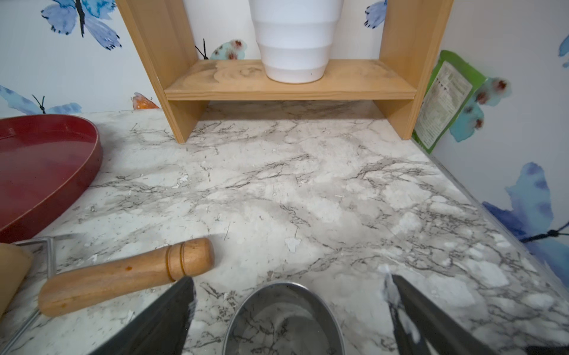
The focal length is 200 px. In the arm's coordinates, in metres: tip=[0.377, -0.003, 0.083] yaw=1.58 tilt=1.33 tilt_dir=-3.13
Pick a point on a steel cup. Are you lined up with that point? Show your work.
Steel cup: pixel (283, 319)
Where the gripper would land, going straight down: (286, 335)
Gap right in the picture ≈ -0.003 m
Gap up in the picture ≈ 0.009 m
Picture right, in the arm's axes = (cos(yaw), sin(yaw)) = (cos(1.58), sin(1.58)) = (-0.009, 1.000)
Picture up, in the arm's axes = (-sin(yaw), cos(yaw)) = (-1.000, -0.009)
Move = gap right × picture right + gap up × picture up = -0.003 × (-0.009, 1.000) + 0.009 × (-1.000, -0.009) = (-0.009, -0.003) m
Goal = tip + move = (0.377, -0.003) + (-0.009, -0.003) = (0.368, -0.006) m
Length of the move = √((-0.009)² + (-0.003)²) = 0.009 m
Lined up (within 0.02 m)? 0.009 < 0.02, so yes
